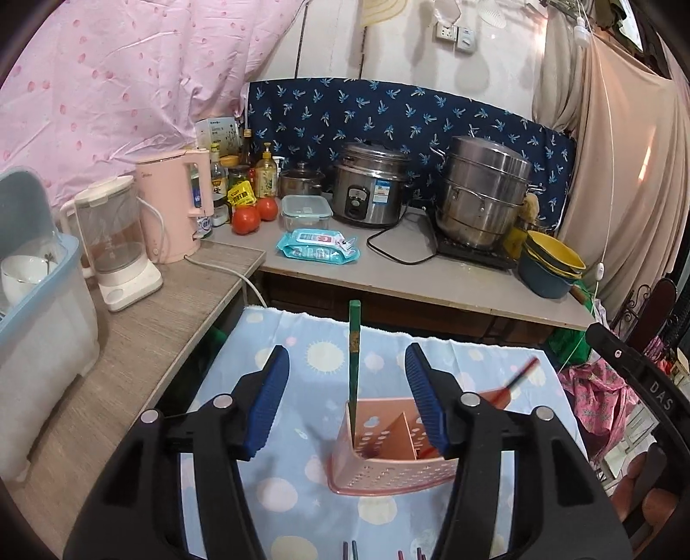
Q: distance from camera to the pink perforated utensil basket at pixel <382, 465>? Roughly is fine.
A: 0.18 m.
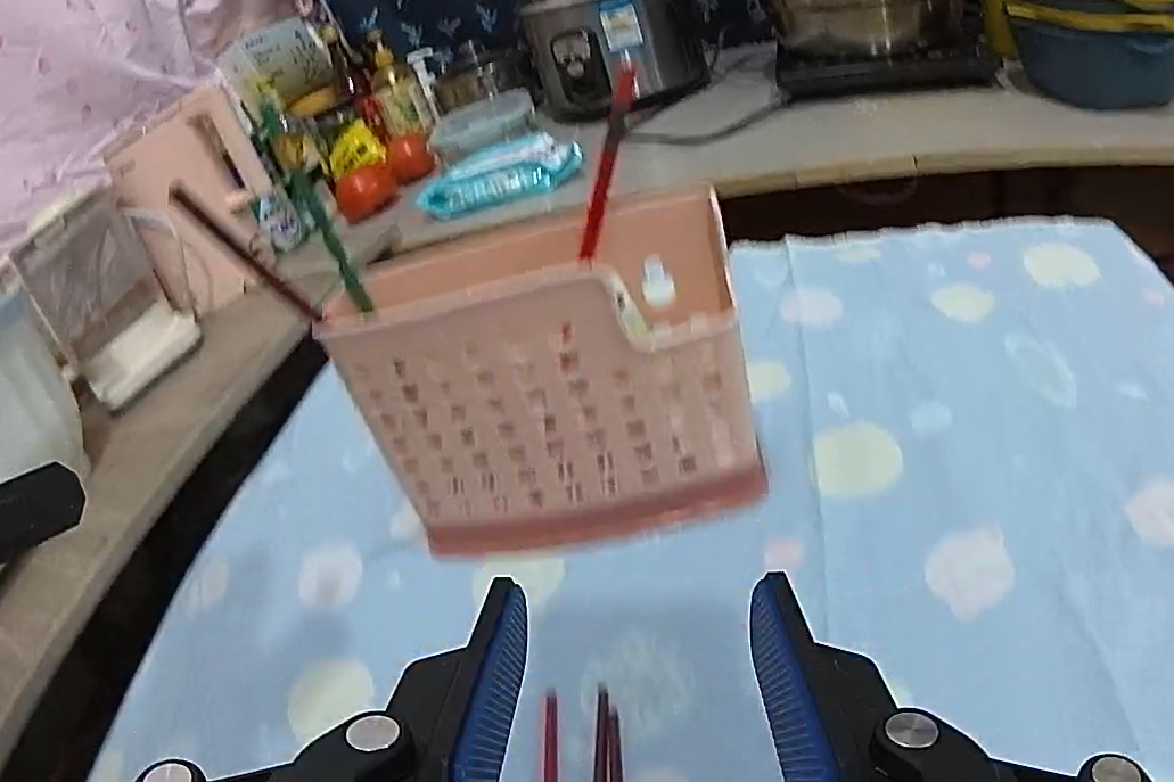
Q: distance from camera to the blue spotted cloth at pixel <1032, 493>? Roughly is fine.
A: 0.30 m.
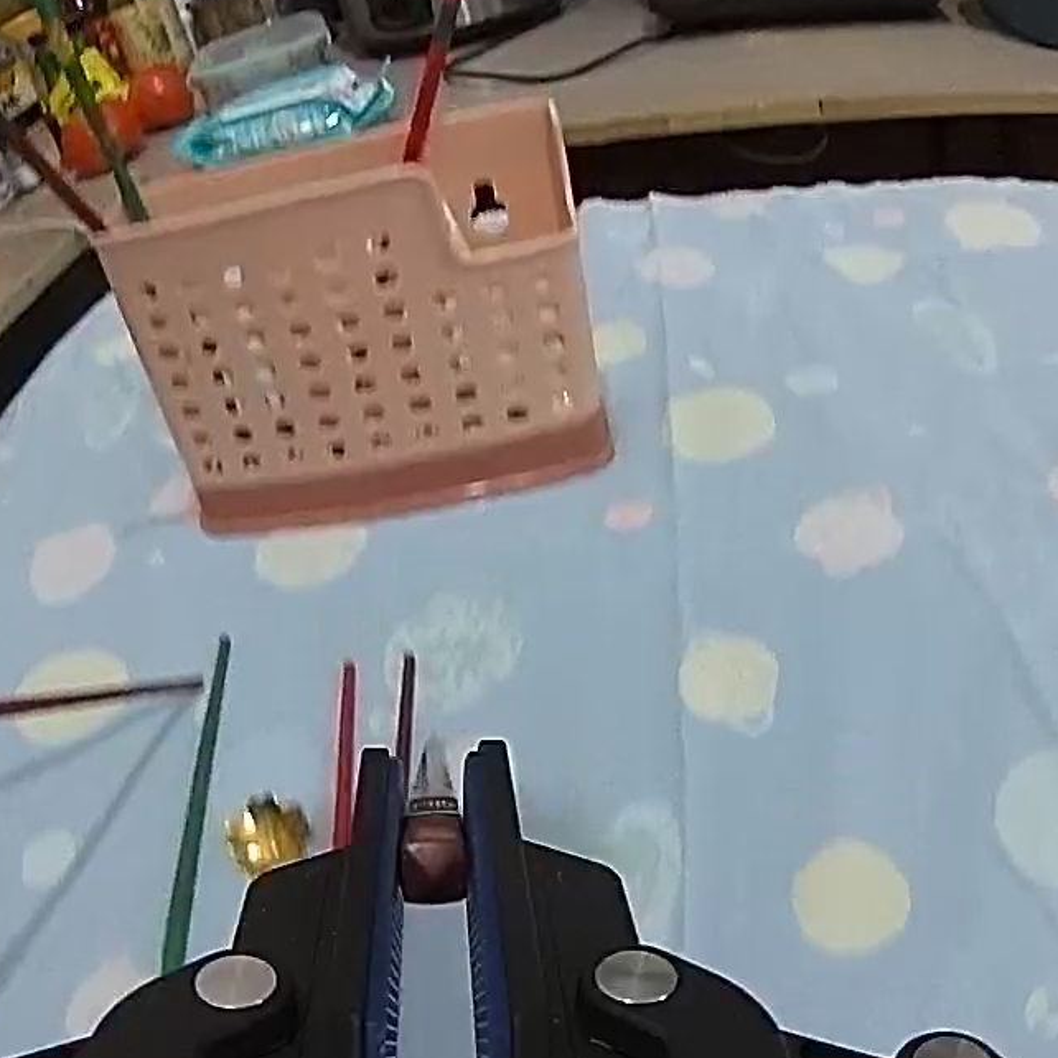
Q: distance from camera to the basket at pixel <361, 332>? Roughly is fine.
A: 0.39 m.
